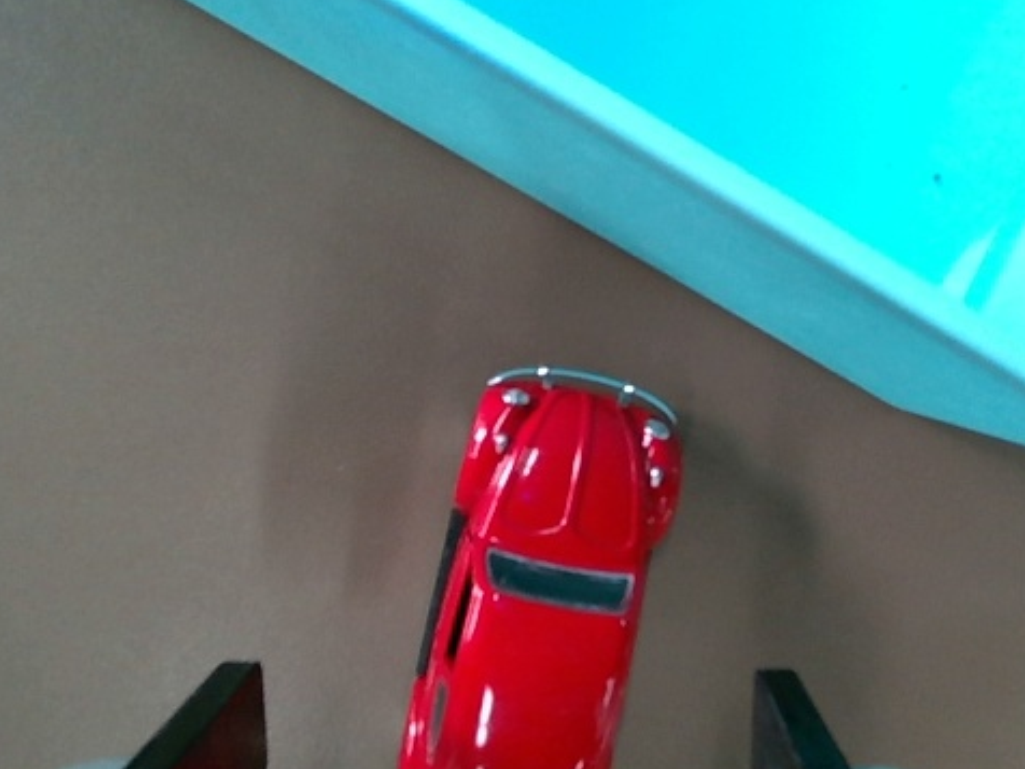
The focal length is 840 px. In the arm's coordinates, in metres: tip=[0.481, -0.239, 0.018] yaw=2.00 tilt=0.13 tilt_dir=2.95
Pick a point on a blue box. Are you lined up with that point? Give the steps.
Blue box: at (780, 119)
Spot straight below the gripper: (514, 683)
Gap right in the picture ~ 0.062 m
Gap up in the picture ~ 0.118 m
Picture right, in the arm's axes = (cos(yaw), sin(yaw)) = (cos(2.00), sin(2.00)) = (-0.416, 0.909)
Picture up, in the arm's axes = (-sin(yaw), cos(yaw)) = (-0.909, -0.416)
Move = gap right * picture right + gap up * picture up = 0.062 * (-0.416, 0.909) + 0.118 * (-0.909, -0.416) = (-0.133, 0.007) m
Target = tip + move = (0.481, -0.239) + (-0.133, 0.007) = (0.348, -0.232) m
Length of the move = sqrt((-0.133)**2 + 0.007**2) = 0.133 m
Lined up (within 0.02 m)? 0.133 >= 0.02, so no
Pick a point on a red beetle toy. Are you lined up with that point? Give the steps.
Red beetle toy: at (539, 619)
Spot straight below the gripper: (514, 683)
Gap right in the picture ~ 0.003 m
Gap up in the picture ~ 0.022 m
Picture right, in the arm's axes = (cos(yaw), sin(yaw)) = (cos(2.00), sin(2.00)) = (-0.416, 0.909)
Picture up, in the arm's axes = (-sin(yaw), cos(yaw)) = (-0.909, -0.416)
Move = gap right * picture right + gap up * picture up = 0.003 * (-0.416, 0.909) + 0.022 * (-0.909, -0.416) = (-0.021, -0.006) m
Target = tip + move = (0.481, -0.239) + (-0.021, -0.006) = (0.460, -0.245) m
Length of the move = sqrt((-0.021)**2 + (-0.006)**2) = 0.022 m
Lined up (within 0.02 m)? 0.022 >= 0.02, so no
